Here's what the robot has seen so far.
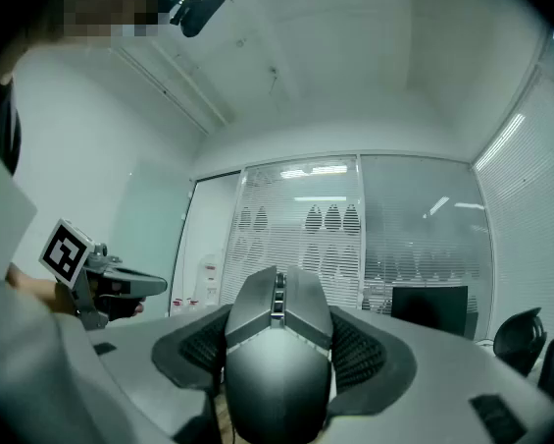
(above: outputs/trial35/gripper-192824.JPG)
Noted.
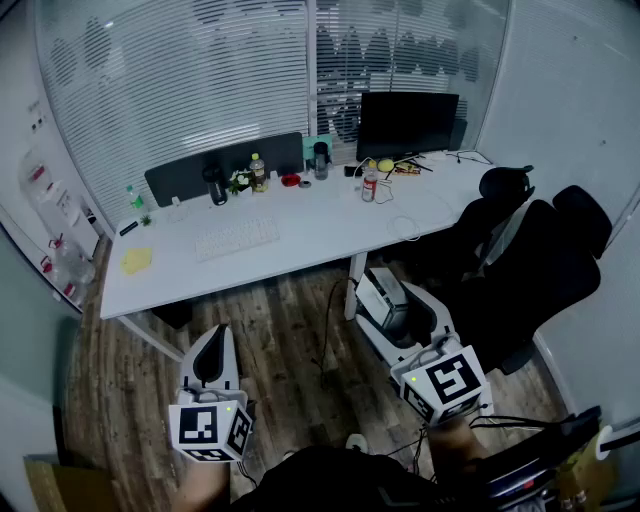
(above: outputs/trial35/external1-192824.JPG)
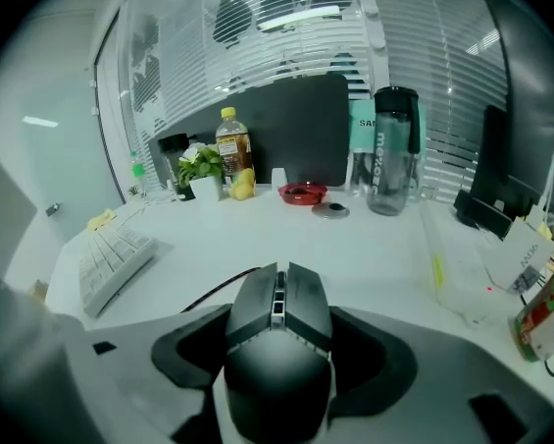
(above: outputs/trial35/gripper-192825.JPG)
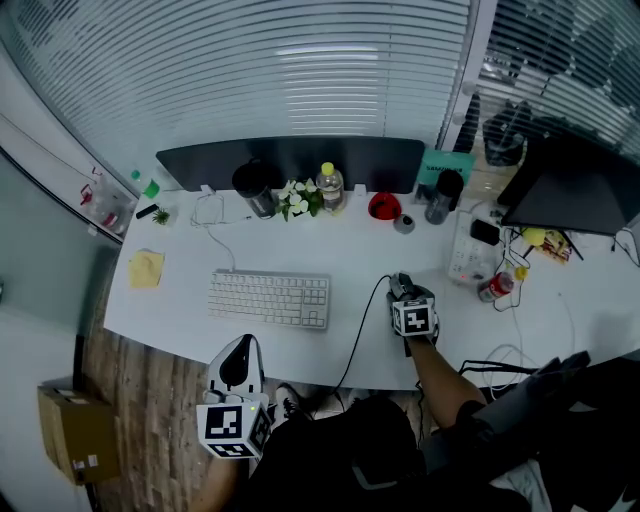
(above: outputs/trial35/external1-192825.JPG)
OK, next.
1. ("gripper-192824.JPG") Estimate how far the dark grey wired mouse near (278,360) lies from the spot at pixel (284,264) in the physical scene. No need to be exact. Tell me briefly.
Just about 1.2m.
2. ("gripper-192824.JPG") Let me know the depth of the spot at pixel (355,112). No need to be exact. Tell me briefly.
About 1.4m.
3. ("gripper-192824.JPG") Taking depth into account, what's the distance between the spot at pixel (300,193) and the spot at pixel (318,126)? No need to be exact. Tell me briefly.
About 0.9m.
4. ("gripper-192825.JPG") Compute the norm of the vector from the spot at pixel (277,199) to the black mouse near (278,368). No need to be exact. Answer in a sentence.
They're about 0.3m apart.
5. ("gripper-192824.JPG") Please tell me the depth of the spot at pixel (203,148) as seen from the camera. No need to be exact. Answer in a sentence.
The depth is 2.2m.
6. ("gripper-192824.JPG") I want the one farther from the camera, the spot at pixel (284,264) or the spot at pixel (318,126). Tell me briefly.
The spot at pixel (318,126), by depth.
